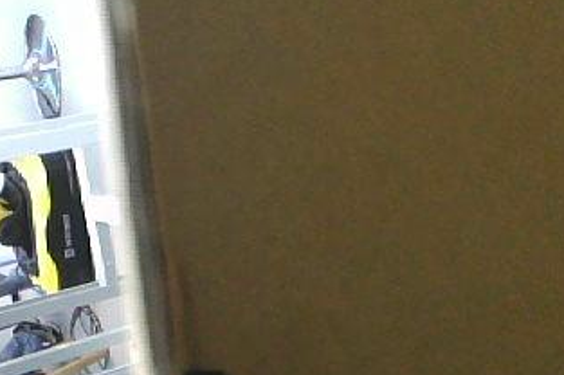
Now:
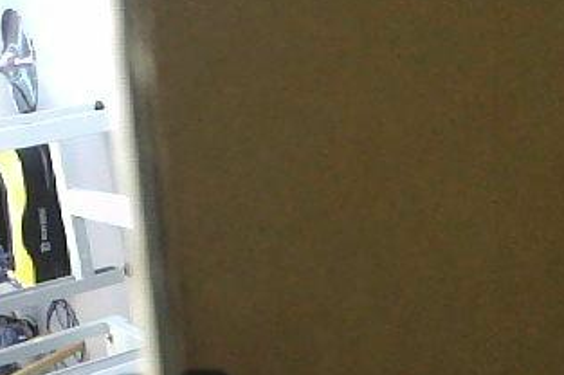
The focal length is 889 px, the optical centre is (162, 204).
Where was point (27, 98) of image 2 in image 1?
[51, 103]
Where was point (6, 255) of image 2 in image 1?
[30, 261]
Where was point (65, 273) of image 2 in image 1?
[89, 279]
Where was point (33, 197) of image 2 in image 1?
[57, 203]
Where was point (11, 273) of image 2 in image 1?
[35, 279]
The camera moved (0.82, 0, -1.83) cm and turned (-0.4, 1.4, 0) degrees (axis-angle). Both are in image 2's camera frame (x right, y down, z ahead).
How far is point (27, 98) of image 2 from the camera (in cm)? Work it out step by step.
In image 1: (51, 103)
Lens distortion: small
With the camera's turn undone = (51, 103) rotated by (0.4, -1.4, 0) degrees = (29, 96)
Disparity in x = 29 − 27 = 2 px, too small to triangulate
Depth ≈ 345.7 cm
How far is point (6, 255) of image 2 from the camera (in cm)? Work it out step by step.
In image 1: (30, 261)
Lens distortion: small
With the camera's turn undone = (30, 261) rotated by (0.4, -1.4, 0) degrees = (8, 255)
Disparity in x = 8 − 6 = 2 px, too small to triangulate
Depth ≈ 357.3 cm
